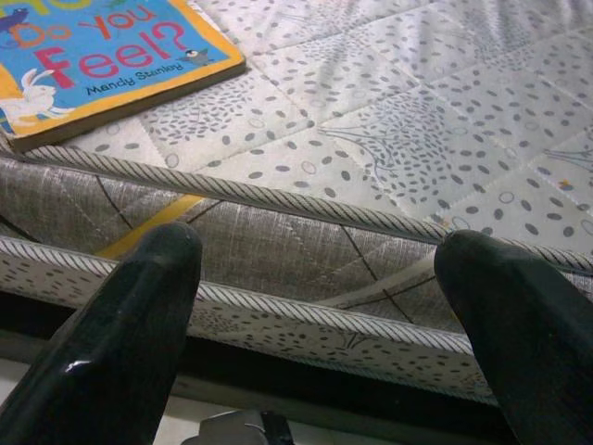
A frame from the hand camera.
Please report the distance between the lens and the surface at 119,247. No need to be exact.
0.25 m
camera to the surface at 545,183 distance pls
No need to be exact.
0.25 m
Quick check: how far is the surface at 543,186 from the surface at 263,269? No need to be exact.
0.19 m
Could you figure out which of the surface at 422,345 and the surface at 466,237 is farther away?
the surface at 422,345
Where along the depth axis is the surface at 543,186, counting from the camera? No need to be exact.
0.25 m
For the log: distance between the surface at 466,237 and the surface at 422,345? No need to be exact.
0.18 m
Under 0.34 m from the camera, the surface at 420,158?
yes
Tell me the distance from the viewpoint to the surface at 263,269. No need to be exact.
0.24 m
